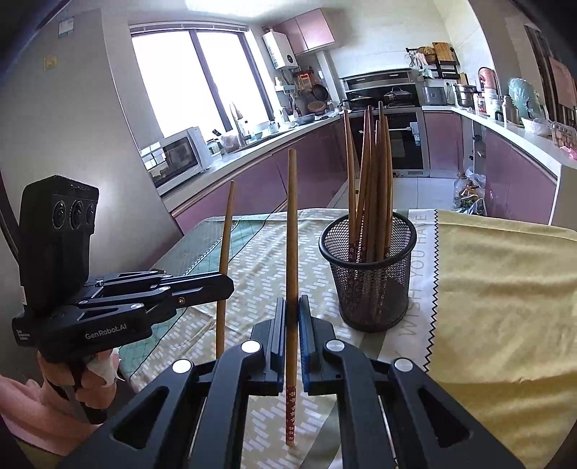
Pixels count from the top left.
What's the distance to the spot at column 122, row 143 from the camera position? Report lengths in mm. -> approximately 481 millimeters
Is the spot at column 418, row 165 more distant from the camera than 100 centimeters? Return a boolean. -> true
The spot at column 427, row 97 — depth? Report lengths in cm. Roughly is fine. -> approximately 156 centimeters
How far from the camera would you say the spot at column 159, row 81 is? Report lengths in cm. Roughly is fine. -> approximately 109 centimeters
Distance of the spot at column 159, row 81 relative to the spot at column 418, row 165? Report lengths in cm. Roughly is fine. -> approximately 258 centimeters
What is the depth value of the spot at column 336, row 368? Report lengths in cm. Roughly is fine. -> approximately 7 centimeters
